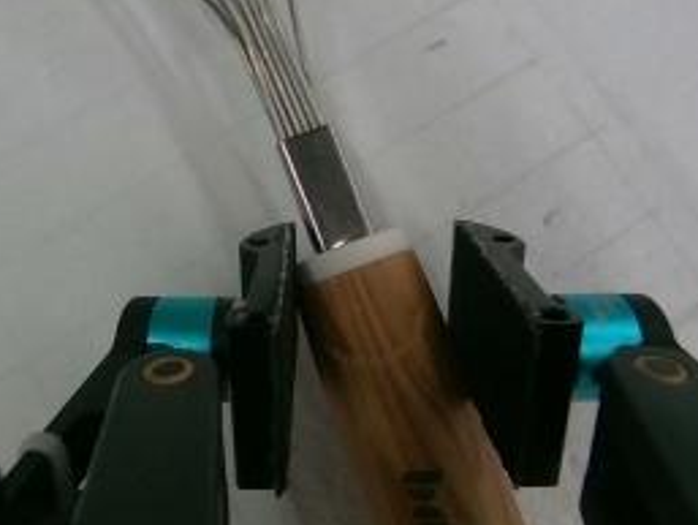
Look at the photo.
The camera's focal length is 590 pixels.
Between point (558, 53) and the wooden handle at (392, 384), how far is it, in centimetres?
Somewhere around 8.0 cm.

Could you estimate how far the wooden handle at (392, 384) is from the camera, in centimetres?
8.6 cm from the camera.

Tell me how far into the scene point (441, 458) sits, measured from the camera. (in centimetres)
Point (441, 458) sits about 8.4 cm away.

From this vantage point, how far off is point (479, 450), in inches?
Depth: 3.4 in.

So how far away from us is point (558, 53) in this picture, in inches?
Somewhere near 4.8 in.

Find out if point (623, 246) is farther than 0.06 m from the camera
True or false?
True

